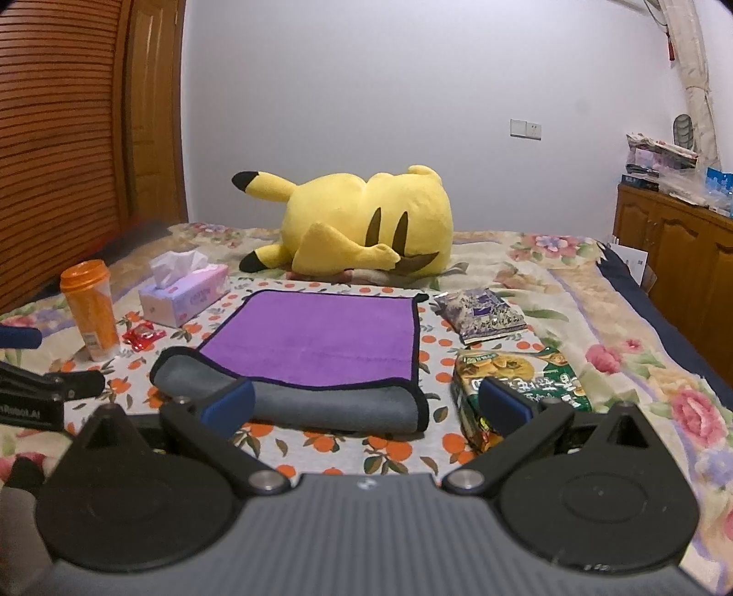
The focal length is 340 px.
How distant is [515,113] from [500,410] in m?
1.808

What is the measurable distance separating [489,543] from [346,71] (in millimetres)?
1909

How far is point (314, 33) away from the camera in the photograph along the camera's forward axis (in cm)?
139.7

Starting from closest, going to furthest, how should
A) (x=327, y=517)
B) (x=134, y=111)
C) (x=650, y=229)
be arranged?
(x=327, y=517), (x=650, y=229), (x=134, y=111)

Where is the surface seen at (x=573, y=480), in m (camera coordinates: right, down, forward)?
(0.039, 0.034, 0.049)

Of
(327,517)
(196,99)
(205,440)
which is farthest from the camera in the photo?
(196,99)

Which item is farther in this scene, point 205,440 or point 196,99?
point 196,99

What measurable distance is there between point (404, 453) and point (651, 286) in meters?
1.554

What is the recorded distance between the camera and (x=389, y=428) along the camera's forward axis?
0.302 metres

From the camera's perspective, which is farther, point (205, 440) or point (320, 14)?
point (320, 14)

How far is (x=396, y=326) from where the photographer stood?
0.501 meters

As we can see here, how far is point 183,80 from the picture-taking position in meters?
1.573

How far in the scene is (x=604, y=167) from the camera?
4.664 feet

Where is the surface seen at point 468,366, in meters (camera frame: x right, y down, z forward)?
(0.107, 0.069, 0.346)

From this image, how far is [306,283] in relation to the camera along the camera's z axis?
2.178 ft

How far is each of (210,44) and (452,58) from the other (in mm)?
1443

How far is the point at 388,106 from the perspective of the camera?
5.034ft

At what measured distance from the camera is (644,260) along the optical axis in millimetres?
1218

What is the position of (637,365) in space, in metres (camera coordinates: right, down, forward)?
(0.437, 0.103, 0.415)

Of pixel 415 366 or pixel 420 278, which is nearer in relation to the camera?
pixel 415 366

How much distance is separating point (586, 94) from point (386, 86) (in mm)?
1098

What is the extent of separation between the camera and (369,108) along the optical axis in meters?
1.552

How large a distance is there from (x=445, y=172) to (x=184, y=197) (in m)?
1.582
